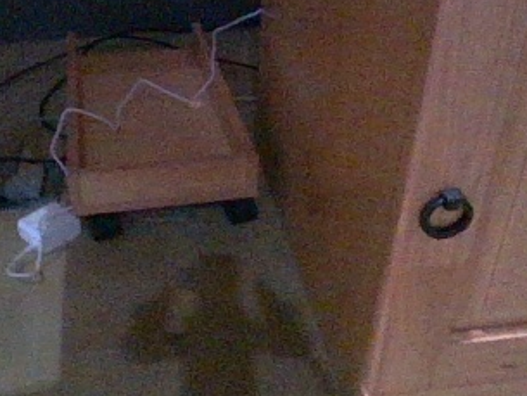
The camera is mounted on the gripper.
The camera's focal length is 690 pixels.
Q: Across, is the small dark knob bigger than 0.057 metres? Format: JSON
A: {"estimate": false}
Q: please estimate depth for the small wheeled wooden stand at (197, 140)
[meters] Format: JSON
A: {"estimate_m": 1.011}
Q: Range to the small dark knob, in meters? Format: JSON
A: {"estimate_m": 0.494}
